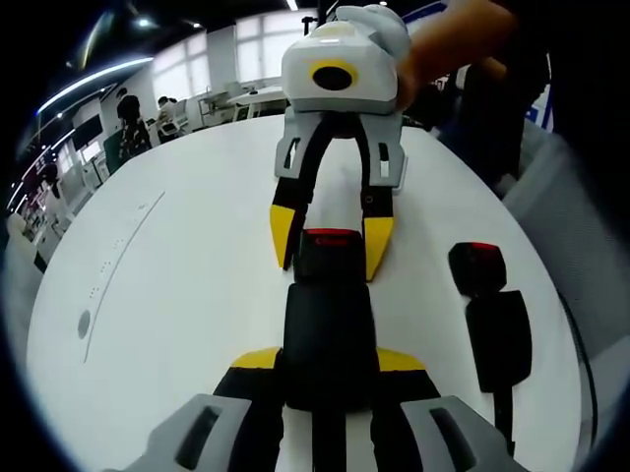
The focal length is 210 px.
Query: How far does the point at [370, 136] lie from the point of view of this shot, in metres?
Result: 0.135 metres.
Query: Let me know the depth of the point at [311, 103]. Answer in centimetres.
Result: 12.2 centimetres.
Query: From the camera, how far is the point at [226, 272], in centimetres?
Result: 16.7 centimetres.
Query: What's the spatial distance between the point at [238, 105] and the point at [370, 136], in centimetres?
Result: 226.1 centimetres.
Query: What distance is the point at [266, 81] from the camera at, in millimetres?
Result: 2520 millimetres.
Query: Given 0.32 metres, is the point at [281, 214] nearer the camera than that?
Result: Yep.
